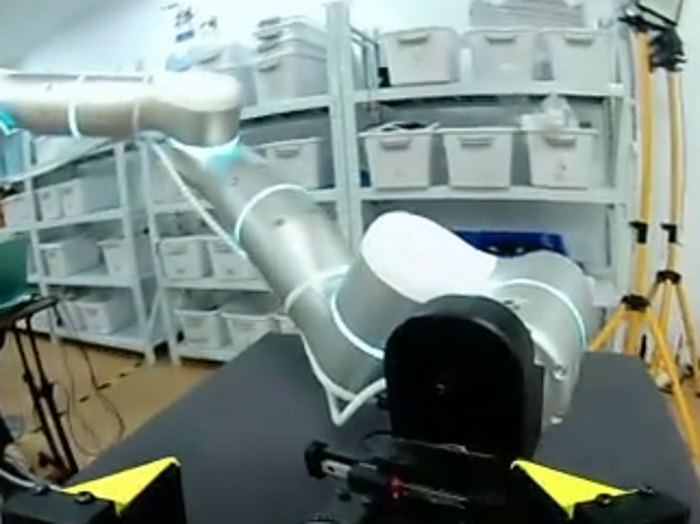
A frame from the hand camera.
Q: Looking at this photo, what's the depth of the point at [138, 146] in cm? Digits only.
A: 234
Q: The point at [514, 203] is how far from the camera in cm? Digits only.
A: 208
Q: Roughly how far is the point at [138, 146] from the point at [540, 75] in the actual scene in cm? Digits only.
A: 208
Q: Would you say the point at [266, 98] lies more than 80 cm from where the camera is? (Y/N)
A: Y
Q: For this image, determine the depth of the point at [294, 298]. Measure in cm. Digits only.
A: 45
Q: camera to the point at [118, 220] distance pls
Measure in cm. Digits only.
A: 267
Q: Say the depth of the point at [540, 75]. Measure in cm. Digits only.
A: 163
